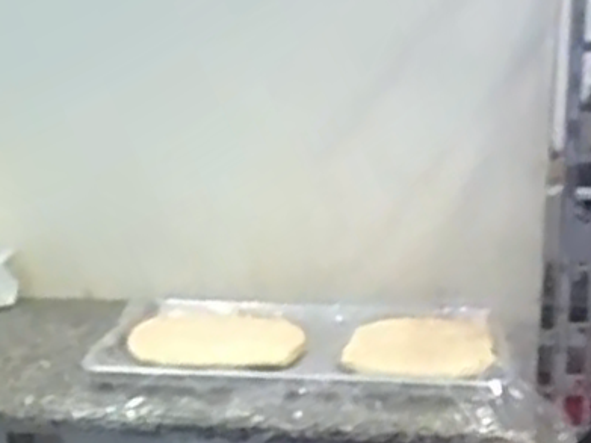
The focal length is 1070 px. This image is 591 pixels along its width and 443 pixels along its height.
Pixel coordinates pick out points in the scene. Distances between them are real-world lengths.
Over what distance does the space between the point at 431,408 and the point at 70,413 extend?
0.482 metres

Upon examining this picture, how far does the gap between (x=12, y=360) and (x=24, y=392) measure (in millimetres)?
135

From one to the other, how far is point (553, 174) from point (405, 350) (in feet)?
1.874

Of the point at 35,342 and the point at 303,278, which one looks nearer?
the point at 35,342

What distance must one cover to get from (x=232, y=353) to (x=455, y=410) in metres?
0.414

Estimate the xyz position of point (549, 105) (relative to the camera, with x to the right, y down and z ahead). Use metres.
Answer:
(0.476, -0.217, 2.009)

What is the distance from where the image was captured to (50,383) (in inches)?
61.78

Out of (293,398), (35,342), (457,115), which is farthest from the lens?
(457,115)

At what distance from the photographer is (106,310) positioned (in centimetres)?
194.4

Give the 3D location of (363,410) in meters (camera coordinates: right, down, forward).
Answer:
(0.090, 0.249, 1.390)

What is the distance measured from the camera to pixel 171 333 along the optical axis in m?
1.714

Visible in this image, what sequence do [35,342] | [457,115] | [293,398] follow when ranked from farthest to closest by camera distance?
[457,115]
[35,342]
[293,398]

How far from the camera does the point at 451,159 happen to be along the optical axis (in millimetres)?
1962

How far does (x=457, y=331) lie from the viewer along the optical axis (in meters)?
1.728

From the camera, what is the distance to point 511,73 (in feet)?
6.449

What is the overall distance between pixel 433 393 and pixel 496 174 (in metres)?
0.676

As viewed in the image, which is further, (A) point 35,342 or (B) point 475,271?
(B) point 475,271

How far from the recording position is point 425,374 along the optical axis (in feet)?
5.100

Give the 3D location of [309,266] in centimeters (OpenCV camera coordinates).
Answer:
(2.5, 8.4, 196.7)

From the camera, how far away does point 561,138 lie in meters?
2.027

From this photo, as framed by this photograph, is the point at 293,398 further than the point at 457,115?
No

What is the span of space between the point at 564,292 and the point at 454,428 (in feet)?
3.043

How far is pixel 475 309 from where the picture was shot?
6.222 ft
